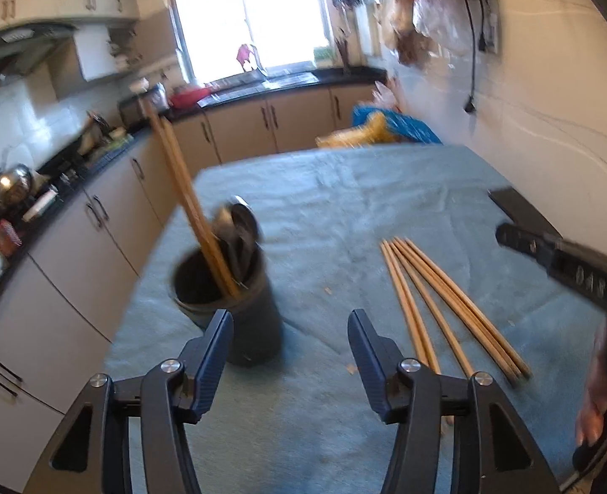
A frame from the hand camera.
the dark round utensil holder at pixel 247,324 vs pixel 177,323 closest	dark round utensil holder at pixel 247,324
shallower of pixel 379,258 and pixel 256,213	pixel 379,258
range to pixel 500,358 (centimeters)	18.5
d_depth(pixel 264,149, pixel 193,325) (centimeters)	124.3
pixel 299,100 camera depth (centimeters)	131.6
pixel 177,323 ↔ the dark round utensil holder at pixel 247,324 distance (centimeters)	14.1
